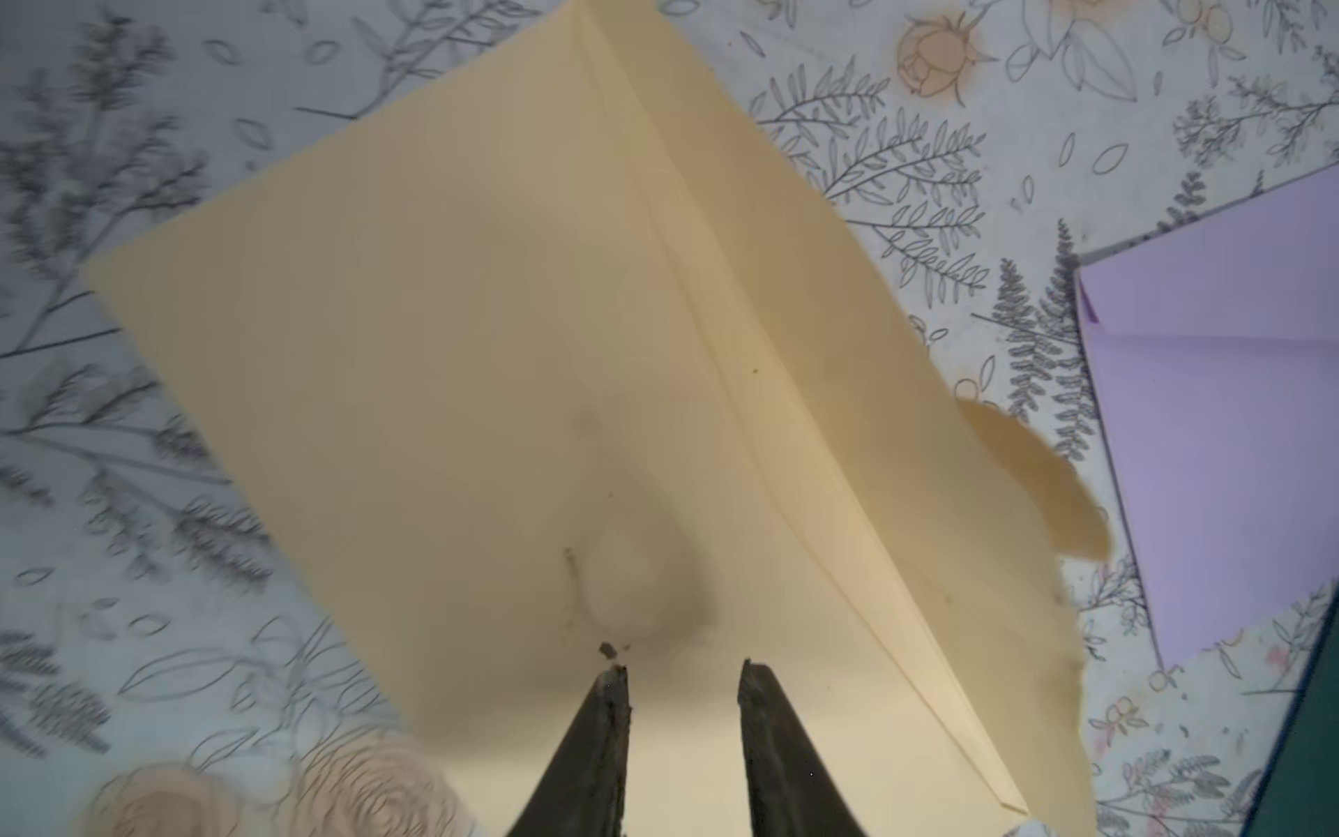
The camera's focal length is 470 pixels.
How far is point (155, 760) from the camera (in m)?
0.096
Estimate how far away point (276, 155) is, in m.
0.095
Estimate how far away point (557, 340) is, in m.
0.104
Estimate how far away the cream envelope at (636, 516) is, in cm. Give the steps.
True size ≈ 14.5 cm
Endpoints: (386, 694), (908, 323)
Apparent size = sqrt((908 - 386)^2 + (694 - 323)^2) = 640 px
Distance from the camera = focal length * true size / apparent size = 470 * 14.5 / 640 = 10.6 cm
